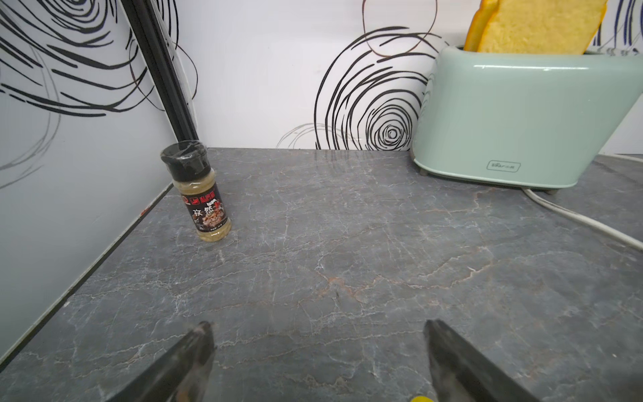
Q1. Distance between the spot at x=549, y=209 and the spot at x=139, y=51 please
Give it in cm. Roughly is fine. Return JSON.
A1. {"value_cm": 67}

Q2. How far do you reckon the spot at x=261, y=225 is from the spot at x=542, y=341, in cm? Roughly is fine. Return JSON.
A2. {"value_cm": 30}

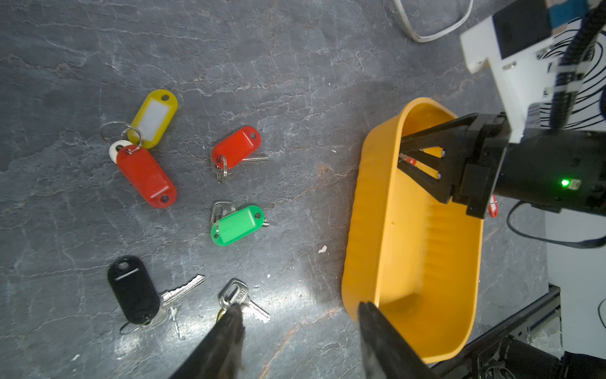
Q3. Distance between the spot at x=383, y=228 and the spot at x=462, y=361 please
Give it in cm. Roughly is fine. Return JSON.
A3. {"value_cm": 34}

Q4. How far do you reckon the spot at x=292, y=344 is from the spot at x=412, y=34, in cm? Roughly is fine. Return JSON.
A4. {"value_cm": 40}

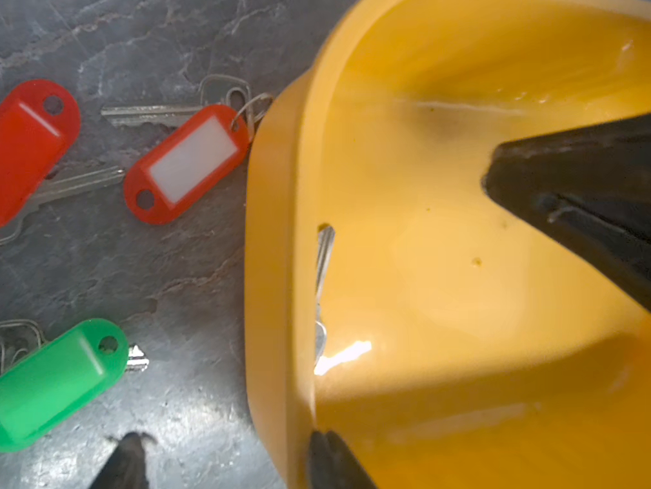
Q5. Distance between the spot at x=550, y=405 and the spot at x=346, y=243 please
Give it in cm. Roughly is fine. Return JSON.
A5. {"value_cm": 14}

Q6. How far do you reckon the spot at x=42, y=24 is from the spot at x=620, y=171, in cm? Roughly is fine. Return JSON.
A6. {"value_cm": 16}

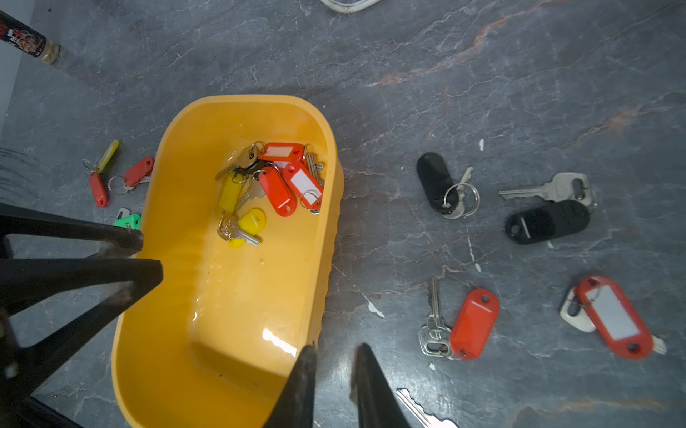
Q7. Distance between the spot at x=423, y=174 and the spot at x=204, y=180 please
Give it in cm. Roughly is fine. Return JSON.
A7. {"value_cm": 21}

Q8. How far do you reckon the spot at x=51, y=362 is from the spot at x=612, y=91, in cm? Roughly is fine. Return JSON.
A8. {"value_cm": 37}

